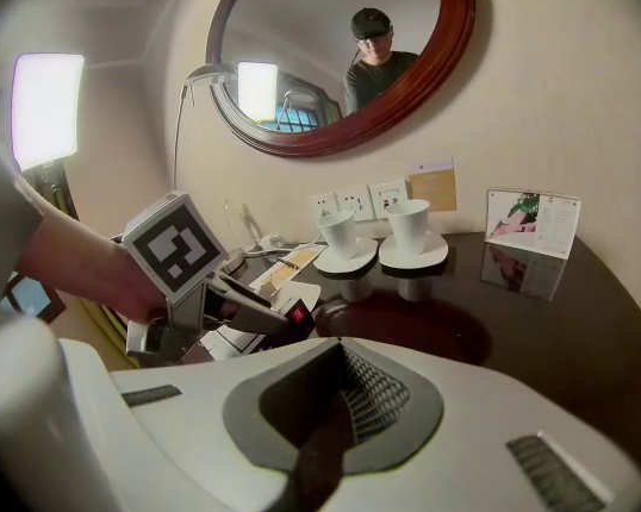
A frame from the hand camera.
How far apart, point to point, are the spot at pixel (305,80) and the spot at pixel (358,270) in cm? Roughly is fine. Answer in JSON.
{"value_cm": 47}
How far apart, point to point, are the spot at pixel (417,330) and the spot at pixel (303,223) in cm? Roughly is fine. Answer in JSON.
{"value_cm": 46}
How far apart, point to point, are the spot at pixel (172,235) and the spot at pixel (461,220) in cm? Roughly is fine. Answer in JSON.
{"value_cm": 50}
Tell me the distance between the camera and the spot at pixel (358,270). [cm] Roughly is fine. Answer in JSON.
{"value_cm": 36}
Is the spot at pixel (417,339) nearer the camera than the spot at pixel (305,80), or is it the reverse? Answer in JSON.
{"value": "spot at pixel (417,339)"}
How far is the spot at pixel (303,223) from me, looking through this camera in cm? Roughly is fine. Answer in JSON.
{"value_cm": 57}
